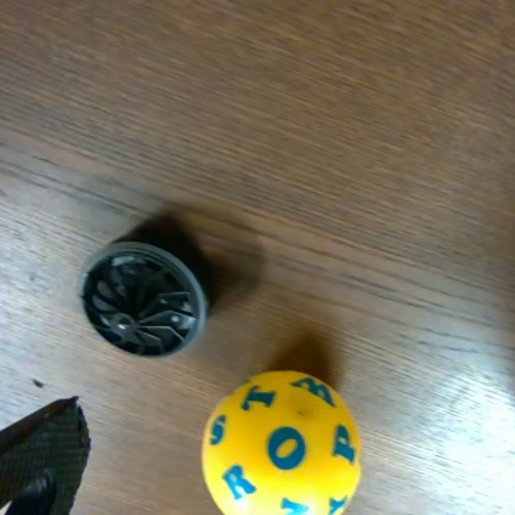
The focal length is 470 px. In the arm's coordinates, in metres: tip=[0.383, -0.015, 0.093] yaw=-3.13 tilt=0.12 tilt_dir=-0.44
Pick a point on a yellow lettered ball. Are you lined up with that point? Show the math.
Yellow lettered ball: pixel (278, 447)
Where the gripper would land: (335, 243)
Offset right in the image ≈ -0.016 m
Offset up in the image ≈ -0.058 m
Image right, in the arm's axes = (cos(yaw), sin(yaw)) = (cos(-3.13), sin(-3.13)) = (-1.000, -0.012)
Image up, in the arm's axes = (-sin(yaw), cos(yaw)) = (0.012, -1.000)
Move = offset right * image right + offset up * image up = -0.016 * (-1.000, -0.012) + (-0.058) * (0.012, -1.000) = (0.015, 0.058) m
Goal = tip + move = (0.383, -0.015) + (0.015, 0.058) = (0.398, 0.043) m
Distance to move = sqrt(0.015^2 + 0.058^2) = 0.060 m
Lined up (within 0.02 m)? 0.060 >= 0.02, so no
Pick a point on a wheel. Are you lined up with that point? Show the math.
Wheel: pixel (145, 298)
Where the gripper would land: (335, 243)
Offset right in the image ≈ -0.072 m
Offset up in the image ≈ -0.018 m
Image right, in the arm's axes = (cos(yaw), sin(yaw)) = (cos(-3.13), sin(-3.13)) = (-1.000, -0.012)
Image up, in the arm's axes = (-sin(yaw), cos(yaw)) = (0.012, -1.000)
Move = offset right * image right + offset up * image up = -0.072 * (-1.000, -0.012) + (-0.018) * (0.012, -1.000) = (0.072, 0.019) m
Goal = tip + move = (0.383, -0.015) + (0.072, 0.019) = (0.455, 0.004) m
Distance to move = sqrt(0.072^2 + 0.019^2) = 0.074 m
Lined up (within 0.02 m)? 0.074 >= 0.02, so no
